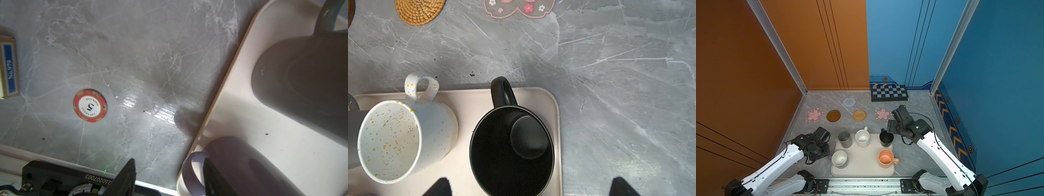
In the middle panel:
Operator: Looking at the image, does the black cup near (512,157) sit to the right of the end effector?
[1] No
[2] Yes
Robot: 1
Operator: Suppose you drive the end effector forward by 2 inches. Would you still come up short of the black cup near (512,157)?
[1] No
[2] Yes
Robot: 2
